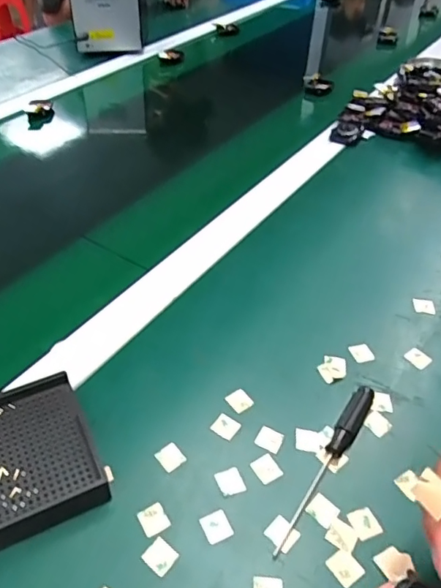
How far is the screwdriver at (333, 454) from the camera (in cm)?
31.7
